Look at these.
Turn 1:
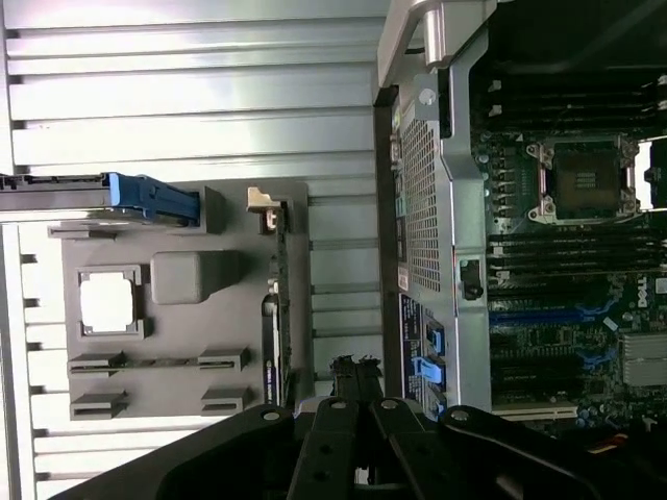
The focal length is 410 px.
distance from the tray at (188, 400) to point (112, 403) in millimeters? 61
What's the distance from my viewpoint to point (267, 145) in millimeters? 366
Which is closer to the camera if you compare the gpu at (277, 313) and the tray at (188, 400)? gpu
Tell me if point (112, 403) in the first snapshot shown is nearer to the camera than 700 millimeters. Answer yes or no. yes
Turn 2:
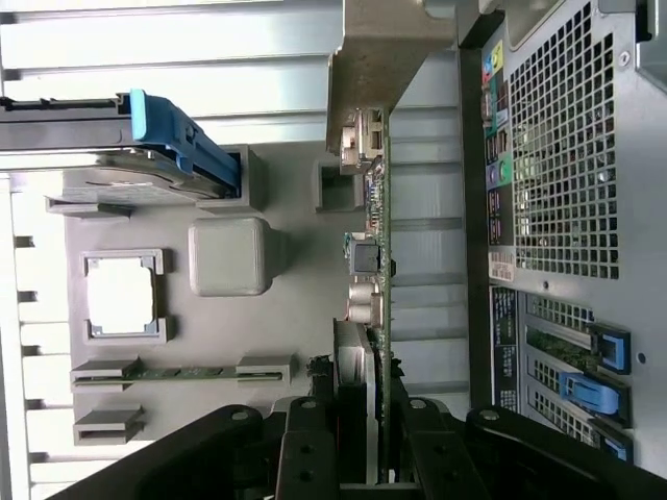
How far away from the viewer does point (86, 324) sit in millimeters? 276
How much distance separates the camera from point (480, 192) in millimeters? 276
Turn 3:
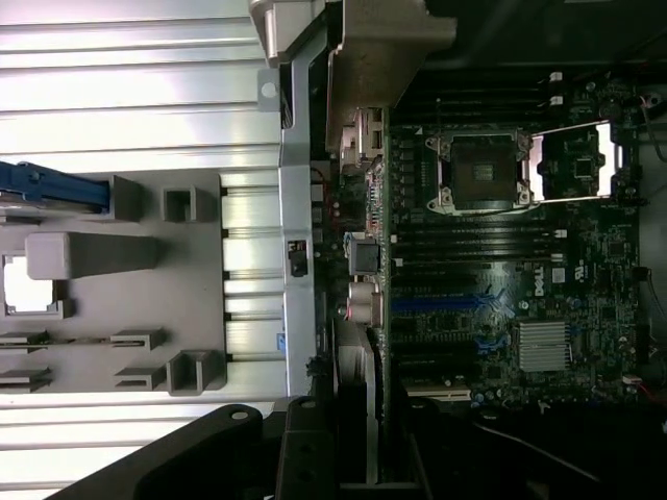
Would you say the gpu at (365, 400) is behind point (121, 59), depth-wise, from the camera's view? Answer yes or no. no
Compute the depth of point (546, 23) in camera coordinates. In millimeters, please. 291
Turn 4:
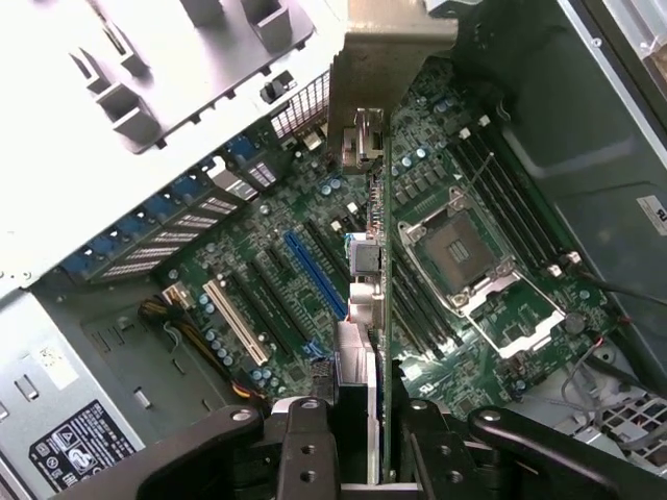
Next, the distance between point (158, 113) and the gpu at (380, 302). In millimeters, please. 337
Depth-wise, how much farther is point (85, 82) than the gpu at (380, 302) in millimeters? 222
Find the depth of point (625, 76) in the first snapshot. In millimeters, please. 347
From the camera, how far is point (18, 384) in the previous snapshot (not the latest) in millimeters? 367
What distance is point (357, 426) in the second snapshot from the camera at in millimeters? 117
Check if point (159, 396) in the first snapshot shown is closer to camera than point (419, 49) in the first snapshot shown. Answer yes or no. no
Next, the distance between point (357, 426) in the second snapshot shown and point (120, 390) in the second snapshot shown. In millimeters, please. 213
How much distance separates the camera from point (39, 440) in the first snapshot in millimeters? 374
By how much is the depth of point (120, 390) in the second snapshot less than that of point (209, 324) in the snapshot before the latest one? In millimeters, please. 121
